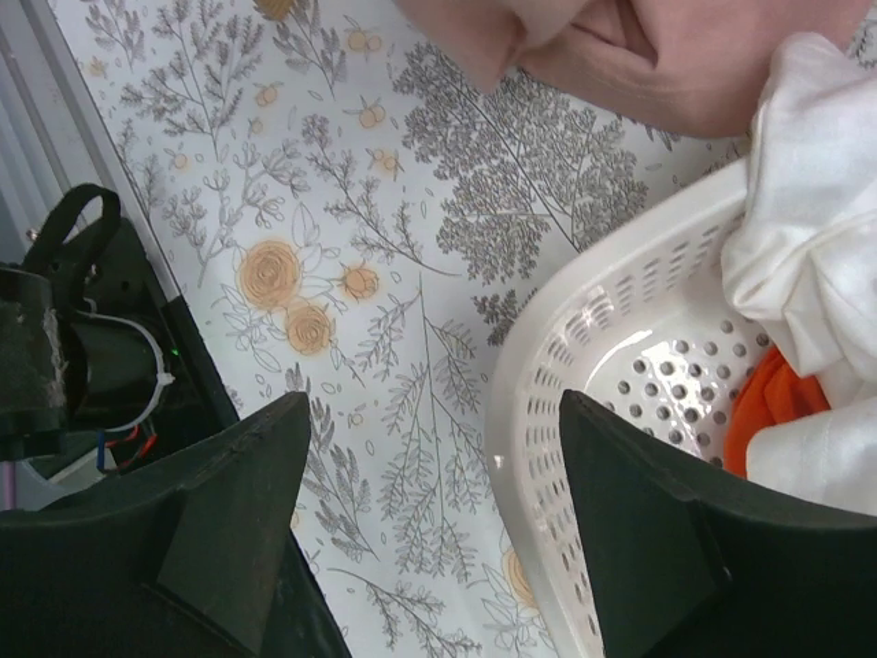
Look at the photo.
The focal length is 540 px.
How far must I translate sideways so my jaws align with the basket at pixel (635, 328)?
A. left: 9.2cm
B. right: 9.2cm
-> B
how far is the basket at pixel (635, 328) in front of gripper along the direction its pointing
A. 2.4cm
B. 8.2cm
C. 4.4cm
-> B
